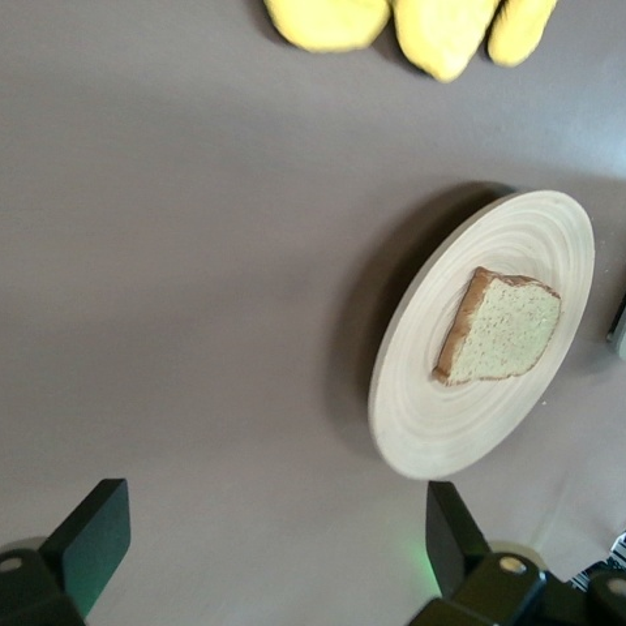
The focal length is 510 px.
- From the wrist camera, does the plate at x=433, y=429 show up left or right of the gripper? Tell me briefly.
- right
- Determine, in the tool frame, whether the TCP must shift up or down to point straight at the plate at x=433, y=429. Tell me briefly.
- Go down.
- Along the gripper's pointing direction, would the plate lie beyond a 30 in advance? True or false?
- false
